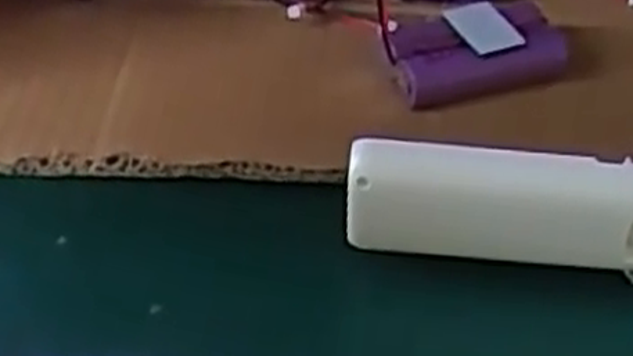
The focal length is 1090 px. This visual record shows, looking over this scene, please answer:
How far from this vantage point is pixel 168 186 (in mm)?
389

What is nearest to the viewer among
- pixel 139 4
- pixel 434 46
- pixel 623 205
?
pixel 623 205

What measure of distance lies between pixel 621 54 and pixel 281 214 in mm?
162

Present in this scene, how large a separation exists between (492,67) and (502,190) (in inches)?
3.39

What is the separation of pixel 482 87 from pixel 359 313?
0.103m

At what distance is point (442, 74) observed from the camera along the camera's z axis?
40.1 centimetres

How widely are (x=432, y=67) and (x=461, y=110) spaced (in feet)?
0.063

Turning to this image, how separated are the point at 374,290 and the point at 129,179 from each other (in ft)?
0.315

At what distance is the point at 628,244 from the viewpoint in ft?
1.095

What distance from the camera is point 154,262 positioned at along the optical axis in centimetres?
37.7

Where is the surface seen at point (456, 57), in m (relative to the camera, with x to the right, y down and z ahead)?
(0.052, -0.045, 0.400)

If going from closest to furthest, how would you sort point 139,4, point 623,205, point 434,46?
point 623,205 < point 434,46 < point 139,4

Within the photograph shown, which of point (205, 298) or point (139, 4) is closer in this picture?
point (205, 298)

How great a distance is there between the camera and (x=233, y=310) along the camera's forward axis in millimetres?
366

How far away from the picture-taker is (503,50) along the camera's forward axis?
1.314ft

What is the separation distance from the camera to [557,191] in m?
0.321

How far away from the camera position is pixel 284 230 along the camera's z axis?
38.0 centimetres

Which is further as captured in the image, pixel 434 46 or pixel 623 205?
pixel 434 46

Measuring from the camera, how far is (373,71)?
417 millimetres

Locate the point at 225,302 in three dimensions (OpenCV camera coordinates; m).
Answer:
(-0.030, 0.041, 0.366)

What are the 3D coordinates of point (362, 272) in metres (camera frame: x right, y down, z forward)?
(0.015, 0.031, 0.363)

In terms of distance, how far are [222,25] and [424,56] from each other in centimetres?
9.9

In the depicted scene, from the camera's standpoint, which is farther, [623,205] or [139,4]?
[139,4]
